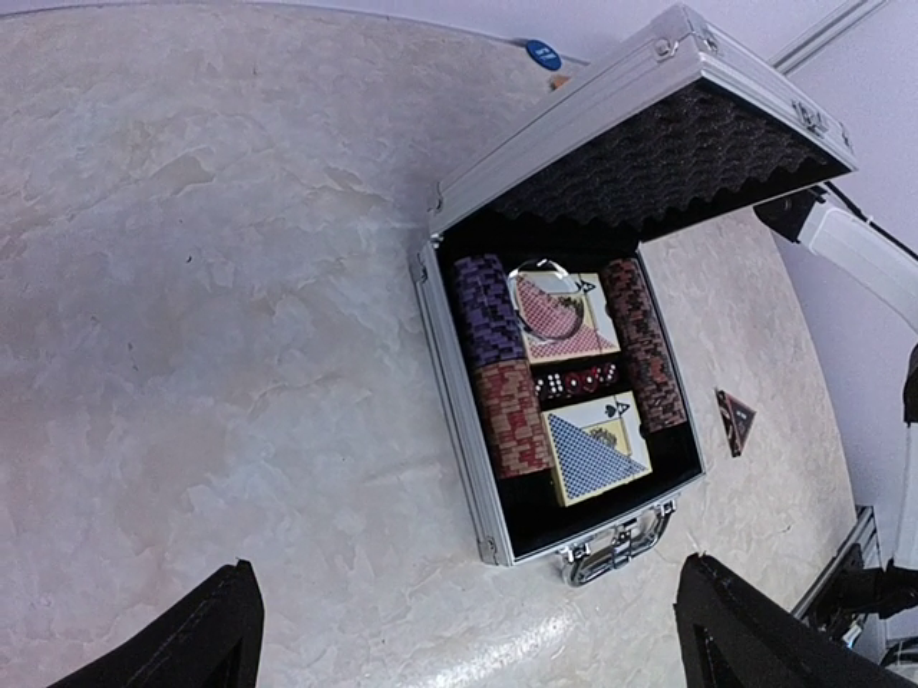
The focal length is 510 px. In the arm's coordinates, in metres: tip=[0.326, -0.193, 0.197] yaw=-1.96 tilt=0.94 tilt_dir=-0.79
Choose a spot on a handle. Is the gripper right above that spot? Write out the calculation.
Handle: pixel (584, 566)
Spot straight below the gripper: (301, 556)
Gap right in the image ≈ 0.192 m
Gap up in the image ≈ -0.013 m
Image right, in the arm's axes = (cos(yaw), sin(yaw)) = (cos(-1.96), sin(-1.96)) = (-0.379, -0.925)
Image up, in the arm's axes = (-sin(yaw), cos(yaw)) = (0.925, -0.379)
Move = gap right × image right + gap up × image up = 0.192 × (-0.379, -0.925) + (-0.013) × (0.925, -0.379) = (-0.085, -0.173) m
Goal = tip + move = (0.326, -0.193) + (-0.085, -0.173) = (0.241, -0.366) m
Distance to move = √((-0.085)² + (-0.173)²) = 0.193 m
Lined up (within 0.02 m)? 0.193 ≥ 0.02, so no
